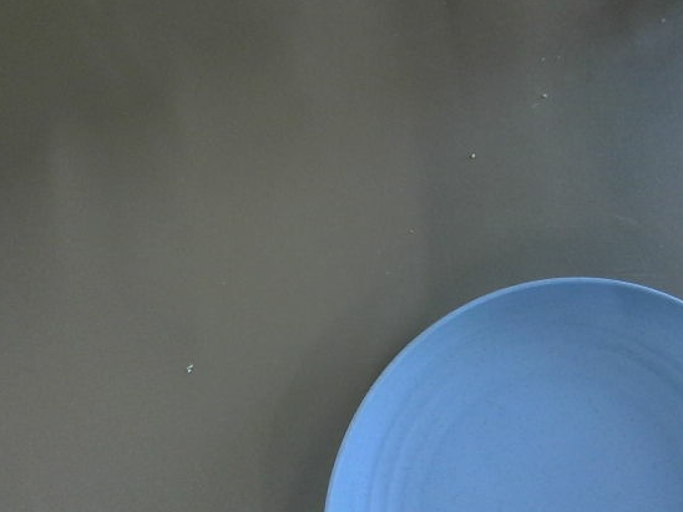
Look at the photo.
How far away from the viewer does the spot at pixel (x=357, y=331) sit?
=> About 27.9cm.
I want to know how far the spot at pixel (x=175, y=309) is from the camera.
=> It's roughly 27.6cm from the lens.
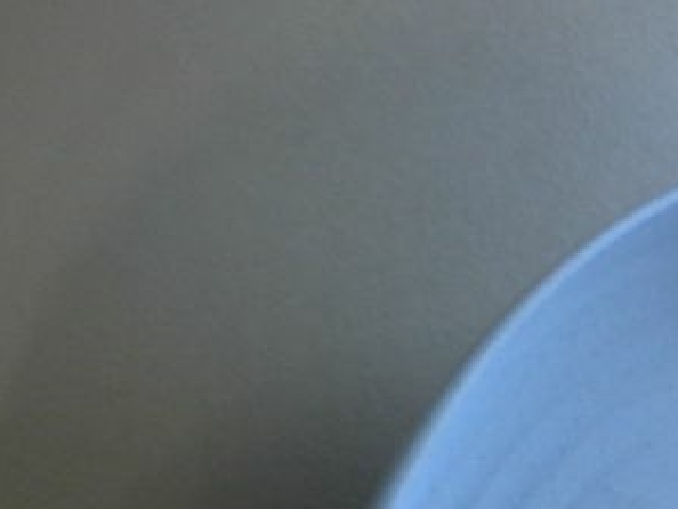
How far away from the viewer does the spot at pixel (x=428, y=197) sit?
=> About 23.6cm.
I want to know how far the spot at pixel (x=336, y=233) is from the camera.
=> It's roughly 22.5cm from the lens.
